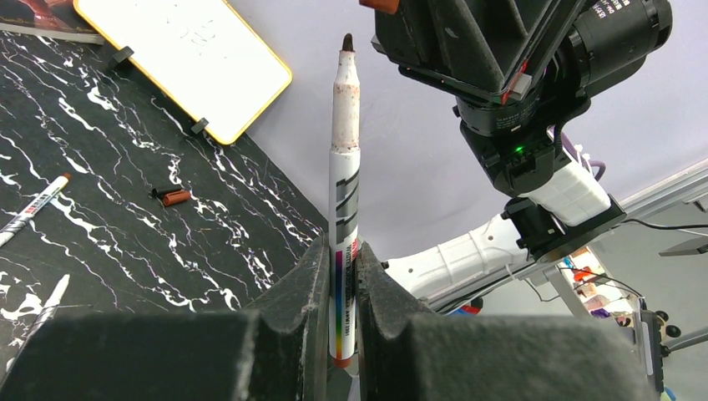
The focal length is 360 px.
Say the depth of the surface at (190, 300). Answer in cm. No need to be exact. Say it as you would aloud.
Forty-four centimetres

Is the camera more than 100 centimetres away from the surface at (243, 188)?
No

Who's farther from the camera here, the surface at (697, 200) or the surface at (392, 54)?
The surface at (697, 200)

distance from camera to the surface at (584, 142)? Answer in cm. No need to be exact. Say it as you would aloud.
Sixty-six centimetres

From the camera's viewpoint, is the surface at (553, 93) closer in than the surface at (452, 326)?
No

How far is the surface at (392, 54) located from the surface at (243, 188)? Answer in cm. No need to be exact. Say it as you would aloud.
Fifty-one centimetres

